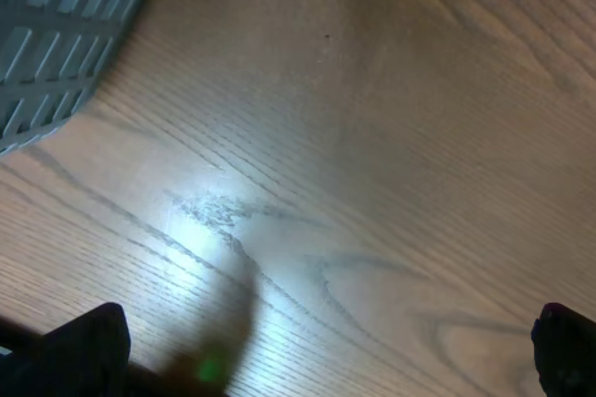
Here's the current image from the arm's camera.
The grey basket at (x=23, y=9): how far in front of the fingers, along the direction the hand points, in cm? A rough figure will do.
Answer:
10
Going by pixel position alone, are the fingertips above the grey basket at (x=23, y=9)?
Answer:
No
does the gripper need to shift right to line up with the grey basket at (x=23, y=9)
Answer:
No
